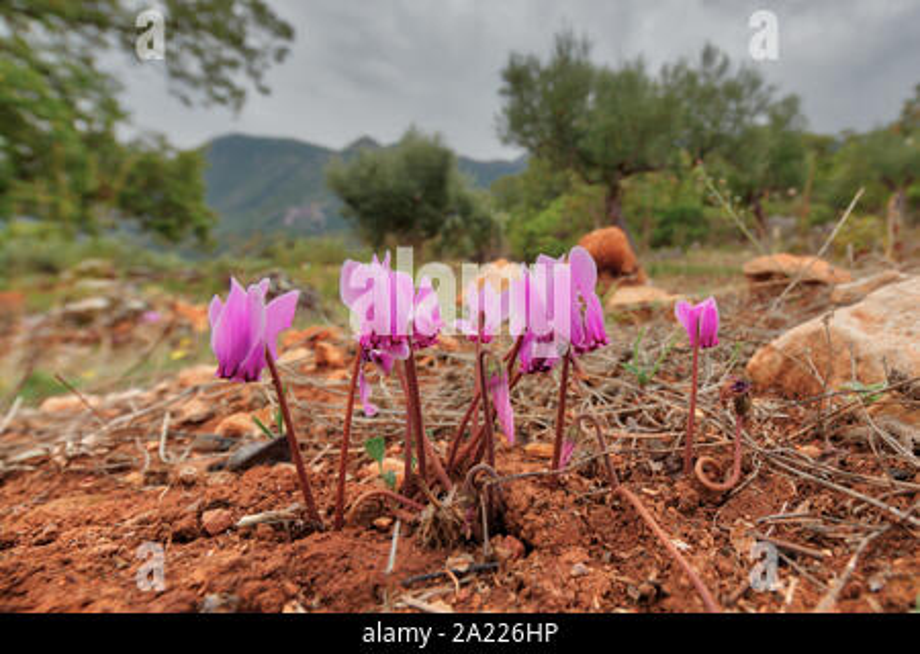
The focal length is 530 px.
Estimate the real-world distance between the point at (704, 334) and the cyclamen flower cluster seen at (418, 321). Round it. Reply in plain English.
I get 6 inches.
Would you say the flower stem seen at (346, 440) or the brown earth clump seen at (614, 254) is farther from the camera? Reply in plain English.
The more distant is the brown earth clump.
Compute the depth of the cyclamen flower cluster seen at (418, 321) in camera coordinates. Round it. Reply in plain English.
About 8 inches.
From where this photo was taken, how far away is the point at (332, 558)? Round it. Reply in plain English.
It's about 8 inches away.
